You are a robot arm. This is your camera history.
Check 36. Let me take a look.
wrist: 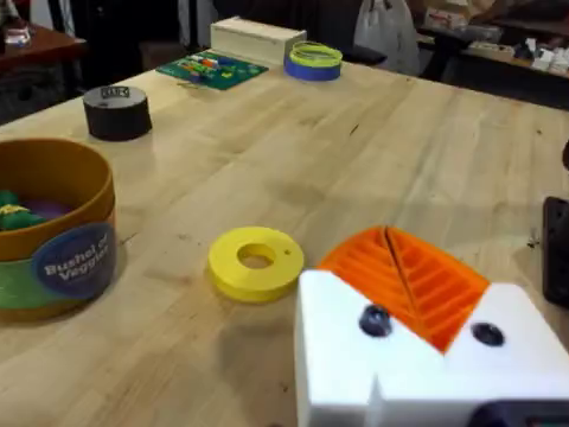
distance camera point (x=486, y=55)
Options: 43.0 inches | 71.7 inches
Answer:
71.7 inches
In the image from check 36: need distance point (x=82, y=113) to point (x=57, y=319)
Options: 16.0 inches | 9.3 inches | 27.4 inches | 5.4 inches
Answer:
16.0 inches
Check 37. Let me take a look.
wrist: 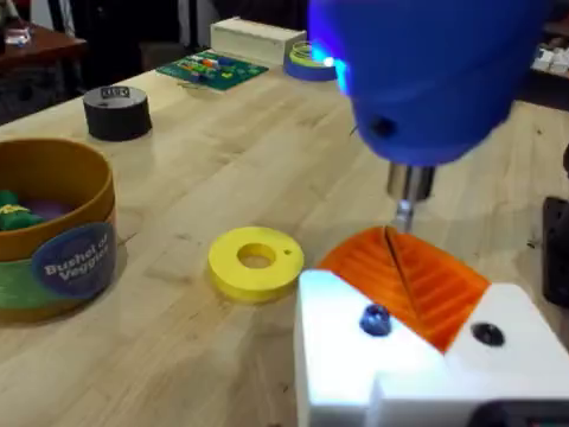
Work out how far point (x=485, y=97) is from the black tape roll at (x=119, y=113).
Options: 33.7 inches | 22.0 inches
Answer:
22.0 inches
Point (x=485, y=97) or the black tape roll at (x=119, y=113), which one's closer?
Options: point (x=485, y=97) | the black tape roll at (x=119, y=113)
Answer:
point (x=485, y=97)
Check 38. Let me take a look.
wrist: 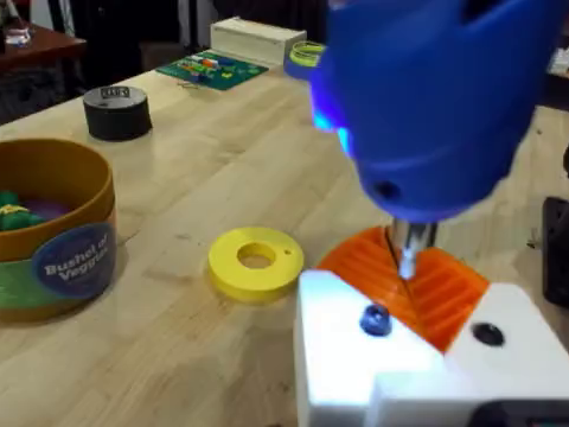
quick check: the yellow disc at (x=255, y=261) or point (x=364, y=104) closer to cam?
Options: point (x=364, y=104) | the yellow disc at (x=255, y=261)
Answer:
point (x=364, y=104)
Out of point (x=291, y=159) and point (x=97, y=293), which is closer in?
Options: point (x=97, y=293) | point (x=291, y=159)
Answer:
point (x=97, y=293)
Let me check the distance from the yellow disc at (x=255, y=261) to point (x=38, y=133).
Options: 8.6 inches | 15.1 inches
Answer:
15.1 inches
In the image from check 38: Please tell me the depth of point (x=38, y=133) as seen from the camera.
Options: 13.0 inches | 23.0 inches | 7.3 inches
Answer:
23.0 inches
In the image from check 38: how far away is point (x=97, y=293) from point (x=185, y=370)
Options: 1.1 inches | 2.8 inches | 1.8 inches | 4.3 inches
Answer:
4.3 inches
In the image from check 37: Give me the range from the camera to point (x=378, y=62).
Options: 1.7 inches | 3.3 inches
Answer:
3.3 inches
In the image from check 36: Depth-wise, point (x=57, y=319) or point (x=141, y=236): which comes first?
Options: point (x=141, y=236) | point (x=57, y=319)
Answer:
point (x=57, y=319)
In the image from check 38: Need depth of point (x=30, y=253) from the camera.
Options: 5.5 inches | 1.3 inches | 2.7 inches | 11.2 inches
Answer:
11.2 inches
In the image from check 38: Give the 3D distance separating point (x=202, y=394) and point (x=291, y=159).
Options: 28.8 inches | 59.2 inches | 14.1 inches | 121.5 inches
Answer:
14.1 inches
